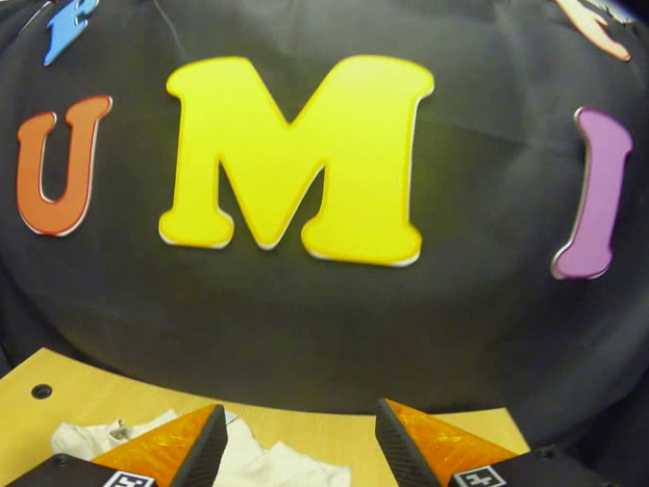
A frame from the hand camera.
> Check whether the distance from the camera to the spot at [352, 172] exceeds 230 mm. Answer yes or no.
yes
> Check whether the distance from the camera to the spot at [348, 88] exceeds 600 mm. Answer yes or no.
no
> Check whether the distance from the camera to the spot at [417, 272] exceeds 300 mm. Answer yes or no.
yes
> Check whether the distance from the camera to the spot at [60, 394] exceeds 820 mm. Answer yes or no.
no
